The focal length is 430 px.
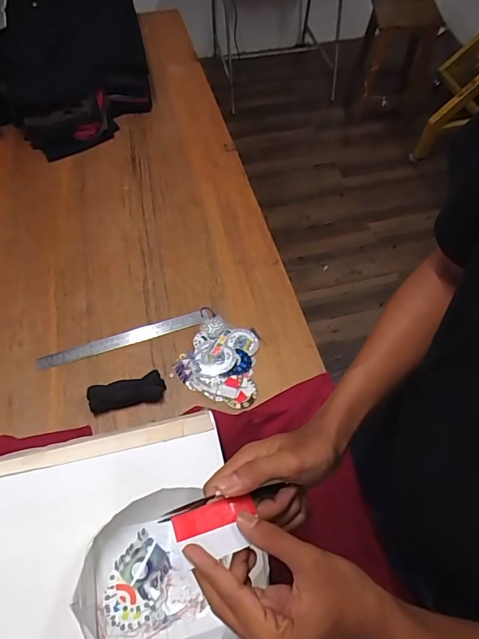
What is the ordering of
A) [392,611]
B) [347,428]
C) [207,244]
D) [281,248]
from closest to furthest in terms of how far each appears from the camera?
[392,611] < [347,428] < [207,244] < [281,248]

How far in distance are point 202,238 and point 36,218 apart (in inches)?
15.12

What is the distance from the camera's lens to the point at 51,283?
0.899 m

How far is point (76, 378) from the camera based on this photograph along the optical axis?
79.2 cm

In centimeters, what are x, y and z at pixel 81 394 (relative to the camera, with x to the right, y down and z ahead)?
(-28.3, 13.4, 77.9)

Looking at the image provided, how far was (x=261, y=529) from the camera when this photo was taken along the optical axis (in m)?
0.342

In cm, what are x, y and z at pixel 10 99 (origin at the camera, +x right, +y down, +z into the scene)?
(-56.9, -54.7, 108.1)

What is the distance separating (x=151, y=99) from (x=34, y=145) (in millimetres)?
355

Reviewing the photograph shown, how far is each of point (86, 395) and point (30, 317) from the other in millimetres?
220

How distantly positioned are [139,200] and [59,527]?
2.495 feet

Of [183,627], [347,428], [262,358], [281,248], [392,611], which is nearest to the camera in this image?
[392,611]

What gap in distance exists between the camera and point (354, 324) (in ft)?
5.811

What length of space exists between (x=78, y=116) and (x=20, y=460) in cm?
89.3

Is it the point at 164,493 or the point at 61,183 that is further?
the point at 61,183

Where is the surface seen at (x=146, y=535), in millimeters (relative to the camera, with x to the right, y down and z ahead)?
(-106, 248, 501)

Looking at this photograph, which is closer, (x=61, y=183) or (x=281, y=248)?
(x=61, y=183)

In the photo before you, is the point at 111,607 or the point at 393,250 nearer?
the point at 111,607

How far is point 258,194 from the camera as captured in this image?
213.7 cm

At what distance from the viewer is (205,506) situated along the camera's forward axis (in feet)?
1.152

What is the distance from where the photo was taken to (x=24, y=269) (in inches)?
35.86

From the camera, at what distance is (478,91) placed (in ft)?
6.878

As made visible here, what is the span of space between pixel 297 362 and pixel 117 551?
1.471 feet

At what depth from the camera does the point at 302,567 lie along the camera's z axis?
1.062 ft
